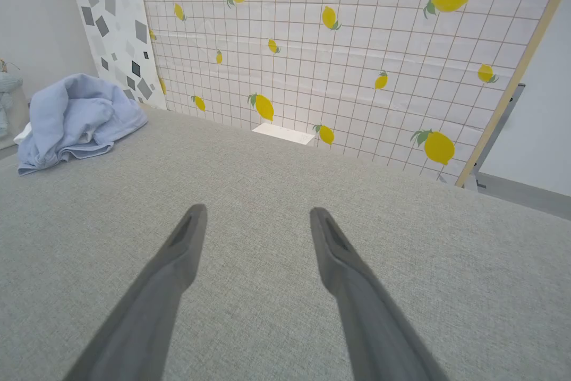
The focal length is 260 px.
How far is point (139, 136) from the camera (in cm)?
45.1
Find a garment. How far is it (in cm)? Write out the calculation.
Position in the image: (73, 115)
Endpoints: (65, 77), (86, 157)
Span in the image = sqrt((86 - 65)^2 + (157 - 77)^2) = 83 px
True span ≈ 12.3 cm
Depth = focal length * true span / span in the image = 260 * 12.3 / 83 = 38.5 cm
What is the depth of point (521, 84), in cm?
70.3
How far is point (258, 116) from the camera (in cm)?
103.8
